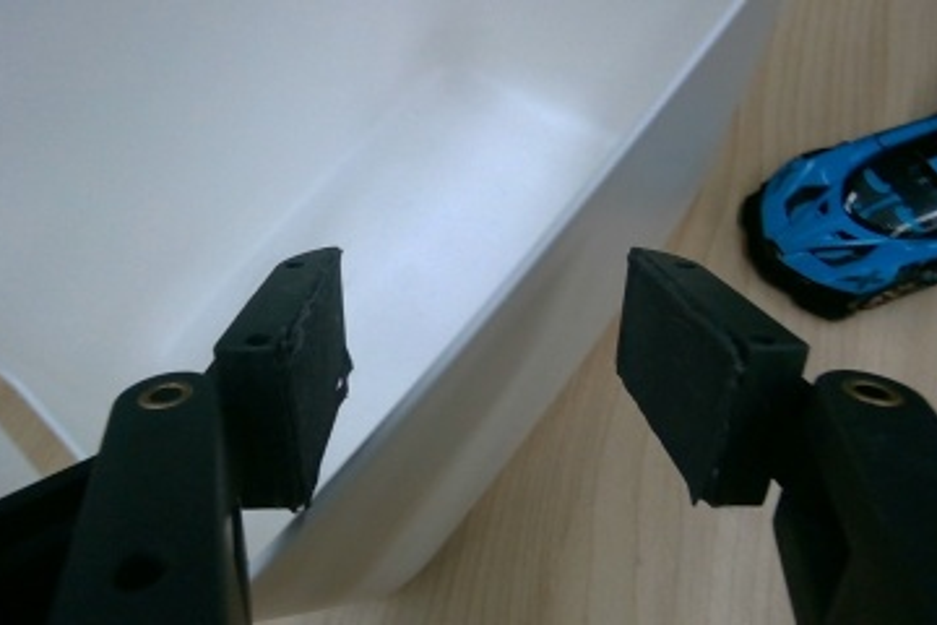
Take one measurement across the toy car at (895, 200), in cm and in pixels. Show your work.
Real span ≈ 6.4 cm
Edges: (864, 138), (936, 280)
Span in pixels = √((936 - 864)² + (280 - 138)²) = 159 px
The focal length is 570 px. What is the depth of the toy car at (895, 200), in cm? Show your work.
Distance from the camera = focal length · real span / span in pixels = 570 · 6.4 / 159 = 22.9 cm
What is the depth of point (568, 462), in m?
0.218
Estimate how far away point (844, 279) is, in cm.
21.3
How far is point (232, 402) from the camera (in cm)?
7.7
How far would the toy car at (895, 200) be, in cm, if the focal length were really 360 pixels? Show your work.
Distance from the camera = focal length · real span / span in pixels = 360 · 6.4 / 159 = 14.5 cm
